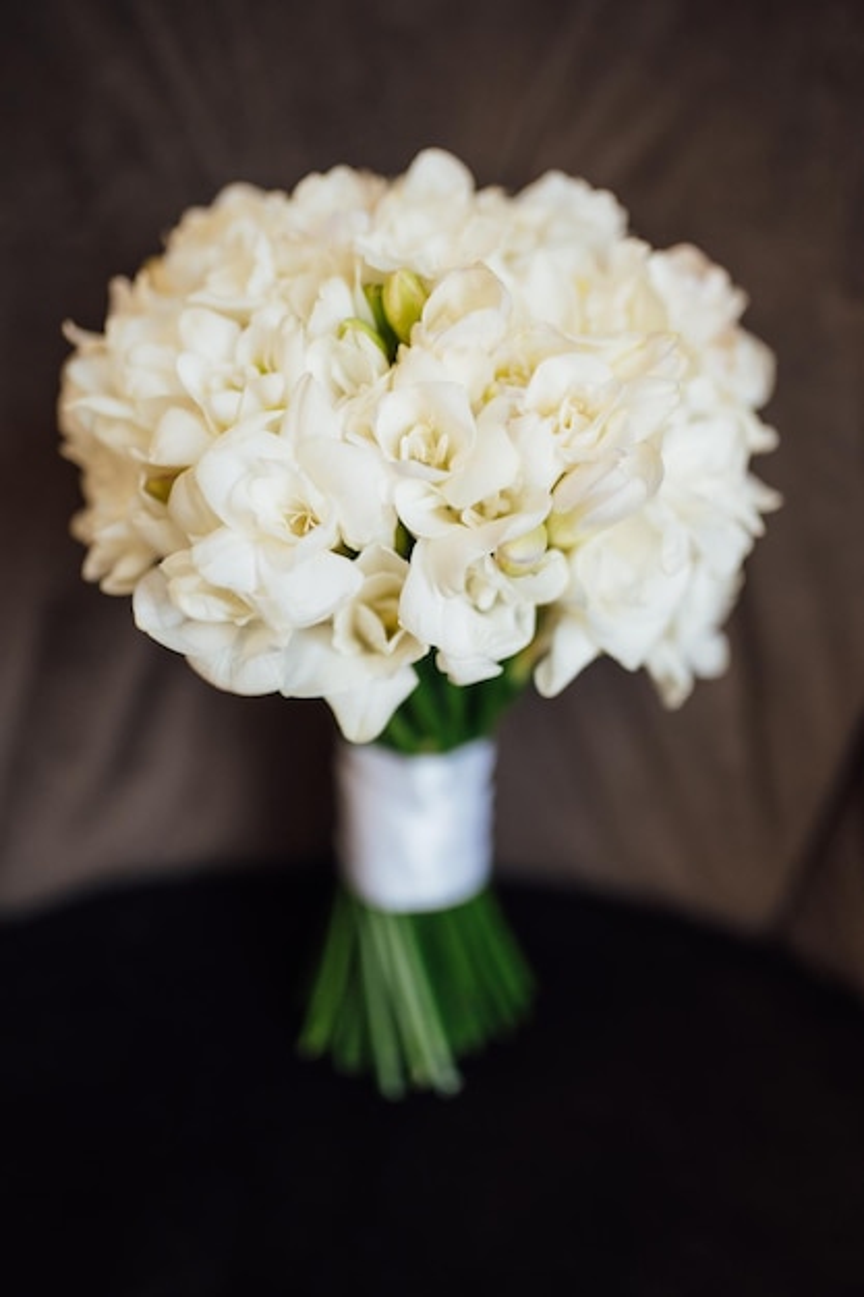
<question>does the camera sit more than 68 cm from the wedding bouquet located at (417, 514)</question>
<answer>No</answer>
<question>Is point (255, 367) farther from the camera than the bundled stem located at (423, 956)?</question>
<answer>No</answer>
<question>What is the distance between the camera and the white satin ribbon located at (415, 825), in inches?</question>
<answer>23.2 in</answer>
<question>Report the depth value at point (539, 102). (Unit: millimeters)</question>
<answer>623 mm</answer>
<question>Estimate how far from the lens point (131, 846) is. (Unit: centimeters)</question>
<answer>69.4 cm</answer>
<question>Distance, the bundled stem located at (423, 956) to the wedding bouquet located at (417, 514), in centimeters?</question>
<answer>17.4 cm</answer>
